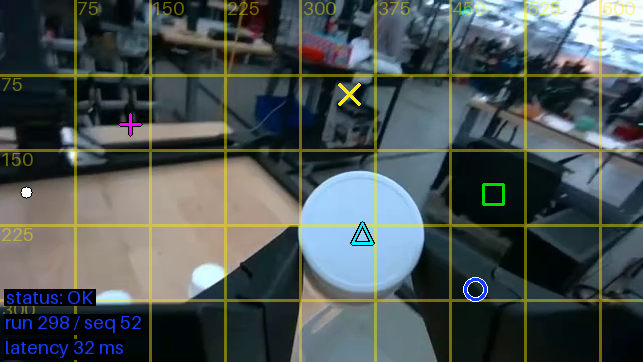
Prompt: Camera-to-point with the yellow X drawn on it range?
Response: Approximately 2.68 meters

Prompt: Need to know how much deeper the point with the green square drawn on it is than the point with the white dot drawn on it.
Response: Approximately 1.45 meters

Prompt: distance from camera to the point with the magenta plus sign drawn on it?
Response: Approximately 2.09 meters

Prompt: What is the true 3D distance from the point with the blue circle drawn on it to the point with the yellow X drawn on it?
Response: Approximately 2.73 meters

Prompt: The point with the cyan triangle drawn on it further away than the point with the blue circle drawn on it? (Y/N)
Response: Y

